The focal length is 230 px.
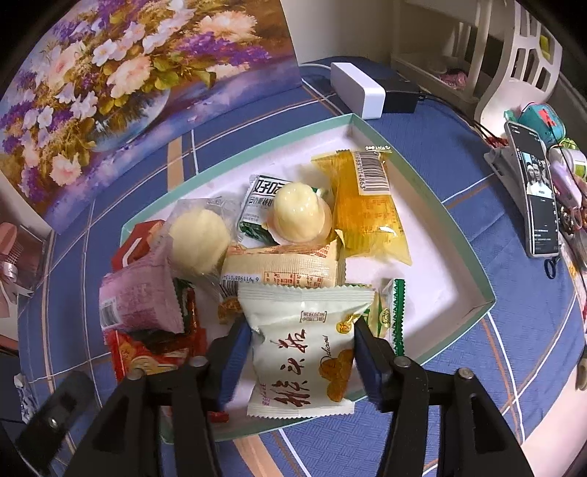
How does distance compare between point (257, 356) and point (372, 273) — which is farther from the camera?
point (372, 273)

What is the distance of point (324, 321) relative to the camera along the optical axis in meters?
0.11

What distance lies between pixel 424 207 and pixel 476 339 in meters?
0.12

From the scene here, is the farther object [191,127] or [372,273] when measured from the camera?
[191,127]

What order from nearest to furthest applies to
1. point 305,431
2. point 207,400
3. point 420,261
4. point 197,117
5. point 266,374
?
point 207,400
point 266,374
point 305,431
point 420,261
point 197,117

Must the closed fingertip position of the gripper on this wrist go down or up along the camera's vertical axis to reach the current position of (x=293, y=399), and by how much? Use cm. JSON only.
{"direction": "down", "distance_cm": 3.4}

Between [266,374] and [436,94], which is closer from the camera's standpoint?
[266,374]

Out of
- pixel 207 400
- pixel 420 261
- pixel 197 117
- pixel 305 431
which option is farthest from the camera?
pixel 197 117

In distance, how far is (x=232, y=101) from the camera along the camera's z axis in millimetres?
276

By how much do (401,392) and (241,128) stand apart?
32.3 cm

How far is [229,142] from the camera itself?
256mm

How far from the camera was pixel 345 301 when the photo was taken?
0.356ft

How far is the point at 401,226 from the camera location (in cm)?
14.4

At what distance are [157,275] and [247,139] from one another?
0.674ft

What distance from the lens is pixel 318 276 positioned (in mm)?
128

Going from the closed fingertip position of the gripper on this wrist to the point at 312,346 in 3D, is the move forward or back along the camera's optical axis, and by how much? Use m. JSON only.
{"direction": "back", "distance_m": 0.025}

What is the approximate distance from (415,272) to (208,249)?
166mm

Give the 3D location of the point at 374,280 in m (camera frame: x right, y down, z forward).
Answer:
(0.061, 0.017, 0.169)

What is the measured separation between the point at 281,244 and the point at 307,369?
0.09 m

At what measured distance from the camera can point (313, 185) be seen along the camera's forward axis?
20.8 cm

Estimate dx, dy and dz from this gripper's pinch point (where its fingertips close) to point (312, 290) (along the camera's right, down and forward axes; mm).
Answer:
(7, -20, -18)

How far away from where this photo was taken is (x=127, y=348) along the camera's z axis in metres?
0.11

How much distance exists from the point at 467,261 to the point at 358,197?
104 millimetres

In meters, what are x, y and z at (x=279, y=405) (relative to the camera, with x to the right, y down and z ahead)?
(-0.009, 0.075, 0.097)

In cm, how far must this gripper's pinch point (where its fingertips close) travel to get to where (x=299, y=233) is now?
5.6

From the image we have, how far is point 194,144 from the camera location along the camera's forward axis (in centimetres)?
27.0

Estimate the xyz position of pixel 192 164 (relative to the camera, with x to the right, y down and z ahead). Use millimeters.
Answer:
(-137, -123, 253)
